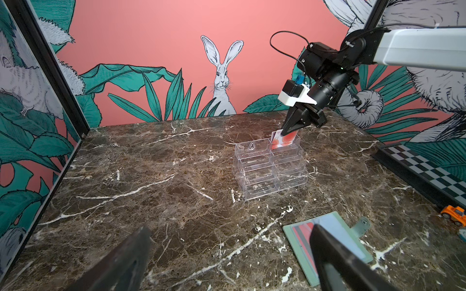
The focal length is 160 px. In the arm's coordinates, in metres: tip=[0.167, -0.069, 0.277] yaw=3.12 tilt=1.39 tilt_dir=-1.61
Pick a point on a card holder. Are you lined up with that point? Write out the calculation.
Card holder: at (294, 233)
Spot straight below the gripper: below the image
Gap right in the image ≈ 0.169 m
Gap up in the image ≈ 0.128 m
Image right, in the arm's axes = (cos(yaw), sin(yaw)) = (cos(3.12), sin(3.12)) = (-1.000, 0.022)
Image up, in the arm's axes = (-sin(yaw), cos(yaw)) = (-0.022, -1.000)
Move = gap right · image right + gap up · image up = 0.169 · (-1.000, 0.022) + 0.128 · (-0.022, -1.000) = (-0.172, -0.124) m
Goal = tip + move = (0.167, -0.069) + (-0.172, -0.124) = (-0.005, -0.193) m
Distance to move = √((-0.172)² + (-0.124)²) = 0.212 m
Lined up (within 0.02 m)? 0.212 ≥ 0.02, so no
